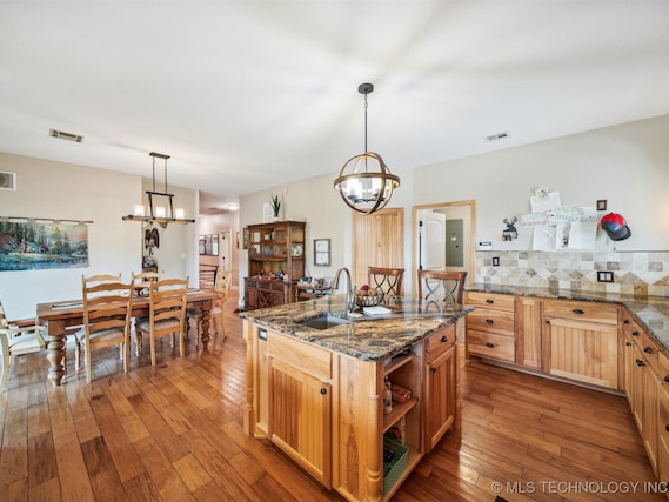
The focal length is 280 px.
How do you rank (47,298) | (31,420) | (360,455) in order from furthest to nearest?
(47,298) → (31,420) → (360,455)

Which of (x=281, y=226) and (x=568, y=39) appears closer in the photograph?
(x=568, y=39)

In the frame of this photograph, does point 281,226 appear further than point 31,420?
Yes

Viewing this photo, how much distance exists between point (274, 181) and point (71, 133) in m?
2.98

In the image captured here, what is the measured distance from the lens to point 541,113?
2702 millimetres

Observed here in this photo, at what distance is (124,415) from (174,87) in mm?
2675

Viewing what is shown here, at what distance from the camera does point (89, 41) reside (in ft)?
5.74

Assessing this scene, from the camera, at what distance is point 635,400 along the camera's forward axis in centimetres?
209

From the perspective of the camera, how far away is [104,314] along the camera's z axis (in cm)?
292

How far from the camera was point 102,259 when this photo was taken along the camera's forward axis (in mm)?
4564

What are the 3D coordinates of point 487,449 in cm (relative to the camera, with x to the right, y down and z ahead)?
(103, 134, 193)

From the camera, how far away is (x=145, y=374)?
118 inches

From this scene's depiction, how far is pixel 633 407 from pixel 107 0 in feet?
14.2

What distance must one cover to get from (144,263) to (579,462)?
6.31 metres

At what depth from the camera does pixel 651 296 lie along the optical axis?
108 inches

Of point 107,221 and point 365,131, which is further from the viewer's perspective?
point 107,221

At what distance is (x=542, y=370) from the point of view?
9.57 feet

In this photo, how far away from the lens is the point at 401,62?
198 cm

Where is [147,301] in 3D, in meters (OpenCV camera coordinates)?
(-2.22, 0.60, 3.34)

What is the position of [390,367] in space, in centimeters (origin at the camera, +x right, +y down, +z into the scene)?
(30, 62, 152)

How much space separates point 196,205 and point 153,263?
149 centimetres

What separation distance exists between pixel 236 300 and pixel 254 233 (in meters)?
2.31

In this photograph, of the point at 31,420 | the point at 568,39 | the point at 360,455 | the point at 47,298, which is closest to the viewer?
the point at 360,455
